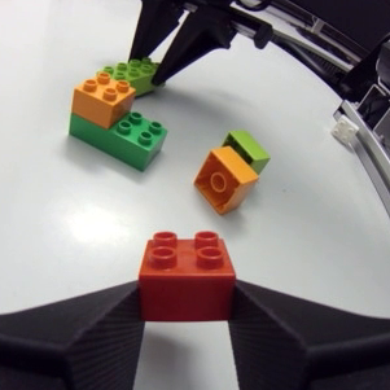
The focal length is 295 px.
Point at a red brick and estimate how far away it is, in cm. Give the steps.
Position in the image: (188, 272)
Endpoints: (138, 278), (234, 275)
Size in pixels = √((234 - 138)² + (278 - 275)²) = 96 px
Actual size ≈ 3.2 cm
Depth = focal length · actual size / size in pixels = 295 · 3.2 / 96 = 9.8 cm
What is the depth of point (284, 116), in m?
0.352
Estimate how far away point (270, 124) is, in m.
0.317
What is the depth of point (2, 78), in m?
0.213
